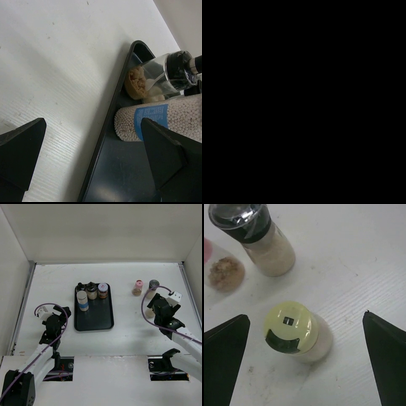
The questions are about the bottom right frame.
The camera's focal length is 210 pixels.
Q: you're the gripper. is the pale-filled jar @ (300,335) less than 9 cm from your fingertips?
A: Yes
